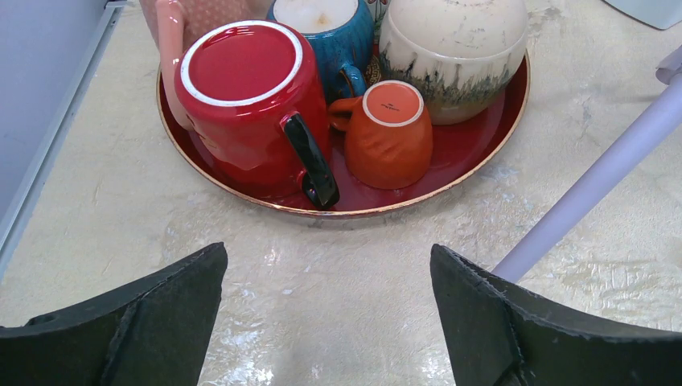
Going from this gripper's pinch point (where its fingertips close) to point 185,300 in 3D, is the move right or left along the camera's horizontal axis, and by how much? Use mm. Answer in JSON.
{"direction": "left", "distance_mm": 43}

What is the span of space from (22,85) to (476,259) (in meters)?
0.42

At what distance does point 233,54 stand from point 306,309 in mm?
158

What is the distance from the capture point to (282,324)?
0.695 ft

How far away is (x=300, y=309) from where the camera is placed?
21.6cm

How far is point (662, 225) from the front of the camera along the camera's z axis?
232mm

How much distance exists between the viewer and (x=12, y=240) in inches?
9.96

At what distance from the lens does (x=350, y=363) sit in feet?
0.66

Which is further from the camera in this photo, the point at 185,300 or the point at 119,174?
the point at 119,174

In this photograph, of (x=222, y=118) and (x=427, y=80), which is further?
(x=427, y=80)

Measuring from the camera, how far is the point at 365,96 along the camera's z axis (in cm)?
21.8

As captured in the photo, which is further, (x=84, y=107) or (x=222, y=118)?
(x=84, y=107)

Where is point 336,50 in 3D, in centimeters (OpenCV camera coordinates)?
(-0.7, -10.2, 24.1)

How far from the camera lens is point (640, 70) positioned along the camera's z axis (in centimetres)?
29.8

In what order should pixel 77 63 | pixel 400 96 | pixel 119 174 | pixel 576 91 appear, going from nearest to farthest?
pixel 400 96, pixel 119 174, pixel 576 91, pixel 77 63

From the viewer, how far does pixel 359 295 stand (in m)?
0.22

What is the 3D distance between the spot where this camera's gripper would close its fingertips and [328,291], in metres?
0.08

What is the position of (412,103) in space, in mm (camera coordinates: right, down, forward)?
(41, -58, 215)

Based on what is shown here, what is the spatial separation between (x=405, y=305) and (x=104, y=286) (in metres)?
0.20

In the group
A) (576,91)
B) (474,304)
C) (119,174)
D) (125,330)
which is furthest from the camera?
(576,91)

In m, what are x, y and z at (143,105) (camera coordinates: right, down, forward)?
(-0.180, -0.080, 0.303)

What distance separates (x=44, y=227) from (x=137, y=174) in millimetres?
73

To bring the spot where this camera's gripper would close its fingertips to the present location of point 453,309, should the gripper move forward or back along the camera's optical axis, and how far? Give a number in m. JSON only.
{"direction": "back", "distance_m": 0.032}

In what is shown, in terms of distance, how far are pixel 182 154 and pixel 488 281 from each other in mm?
212

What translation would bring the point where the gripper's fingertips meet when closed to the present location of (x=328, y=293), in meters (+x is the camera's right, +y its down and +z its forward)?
(-0.003, 0.038, 0.072)

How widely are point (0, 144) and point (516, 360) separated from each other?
1.323 ft

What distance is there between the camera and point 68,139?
0.29 m
